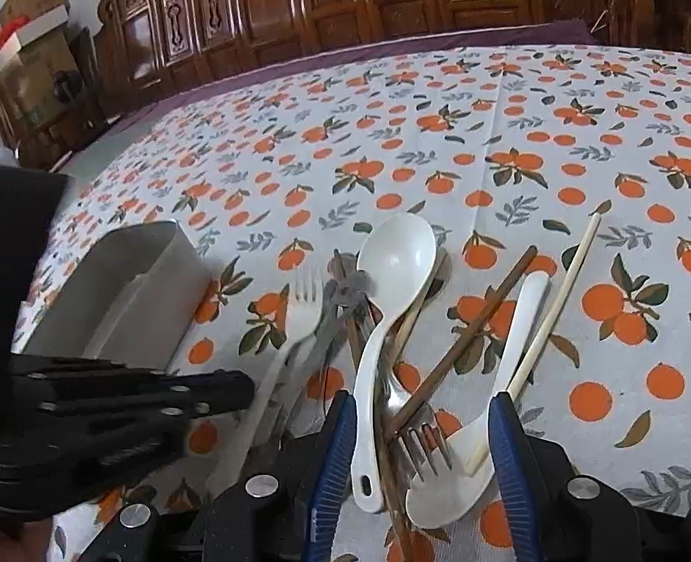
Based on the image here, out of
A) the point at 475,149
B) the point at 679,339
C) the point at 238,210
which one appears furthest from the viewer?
the point at 238,210

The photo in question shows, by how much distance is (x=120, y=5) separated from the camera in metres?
1.469

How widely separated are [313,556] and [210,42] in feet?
5.730

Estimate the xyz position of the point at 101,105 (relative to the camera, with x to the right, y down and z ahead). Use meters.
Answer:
(-1.250, -0.861, 1.781)

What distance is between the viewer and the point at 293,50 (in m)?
1.313

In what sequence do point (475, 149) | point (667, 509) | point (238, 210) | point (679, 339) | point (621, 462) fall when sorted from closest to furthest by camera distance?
1. point (667, 509)
2. point (621, 462)
3. point (679, 339)
4. point (475, 149)
5. point (238, 210)

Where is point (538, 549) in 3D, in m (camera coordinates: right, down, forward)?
(0.032, 0.047, 0.059)

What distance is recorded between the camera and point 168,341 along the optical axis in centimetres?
28.3

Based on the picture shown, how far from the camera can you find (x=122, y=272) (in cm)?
36.4

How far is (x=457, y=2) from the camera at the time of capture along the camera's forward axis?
1031mm

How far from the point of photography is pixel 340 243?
313mm

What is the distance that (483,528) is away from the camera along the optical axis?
151 millimetres

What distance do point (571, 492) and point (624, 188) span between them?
0.276m

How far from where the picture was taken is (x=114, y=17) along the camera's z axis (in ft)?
4.977

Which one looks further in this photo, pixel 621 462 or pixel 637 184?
pixel 637 184

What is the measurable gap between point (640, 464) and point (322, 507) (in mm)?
151

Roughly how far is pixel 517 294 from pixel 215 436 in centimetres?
19.1

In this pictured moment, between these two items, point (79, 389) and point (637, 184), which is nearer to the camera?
point (79, 389)

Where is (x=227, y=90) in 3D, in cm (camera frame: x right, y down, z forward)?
(-40.0, -60.7, 126.4)

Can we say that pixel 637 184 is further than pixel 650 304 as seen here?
Yes

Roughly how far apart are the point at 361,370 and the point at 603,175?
0.771ft

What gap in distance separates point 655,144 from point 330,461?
0.372m

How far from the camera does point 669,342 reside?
17.4cm
